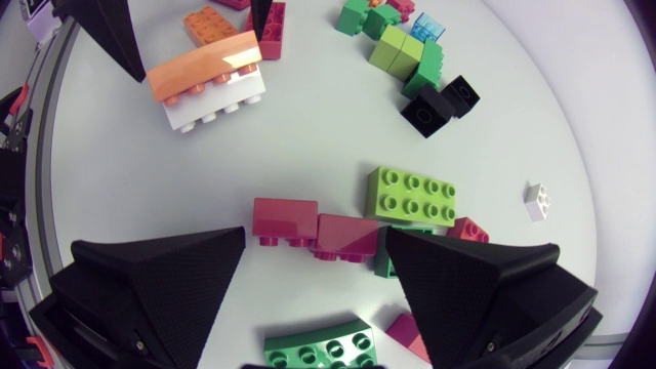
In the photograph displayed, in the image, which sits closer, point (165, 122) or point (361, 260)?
point (361, 260)

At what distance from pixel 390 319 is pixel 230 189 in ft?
0.451

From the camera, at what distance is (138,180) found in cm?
12.7

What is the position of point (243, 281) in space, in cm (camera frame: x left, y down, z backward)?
(4.5, 6.5, -12.4)

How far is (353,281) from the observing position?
5.35 inches

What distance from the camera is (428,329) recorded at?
0.065m

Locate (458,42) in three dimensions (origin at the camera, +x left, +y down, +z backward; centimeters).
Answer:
(-19.7, -18.4, -24.8)

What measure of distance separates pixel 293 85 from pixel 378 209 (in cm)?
11.0

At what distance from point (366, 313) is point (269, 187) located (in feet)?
0.342

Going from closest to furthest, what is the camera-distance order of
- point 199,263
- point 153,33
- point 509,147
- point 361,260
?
point 199,263, point 361,260, point 153,33, point 509,147

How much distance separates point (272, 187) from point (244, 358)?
4.57 inches

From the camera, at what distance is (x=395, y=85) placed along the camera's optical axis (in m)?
0.190

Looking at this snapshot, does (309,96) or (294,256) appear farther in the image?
(309,96)

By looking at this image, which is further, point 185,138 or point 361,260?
point 185,138

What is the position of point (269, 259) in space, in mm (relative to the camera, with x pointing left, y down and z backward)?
(30, 52, -131)

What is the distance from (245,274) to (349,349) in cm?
7.6

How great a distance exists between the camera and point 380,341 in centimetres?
12.5

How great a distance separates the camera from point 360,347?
0.104 metres

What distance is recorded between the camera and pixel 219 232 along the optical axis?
89 mm

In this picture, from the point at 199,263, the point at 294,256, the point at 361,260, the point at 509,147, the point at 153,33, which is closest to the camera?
the point at 199,263

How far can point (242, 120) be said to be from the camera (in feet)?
0.505

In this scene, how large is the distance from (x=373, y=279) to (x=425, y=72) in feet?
0.525

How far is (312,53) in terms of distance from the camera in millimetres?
184
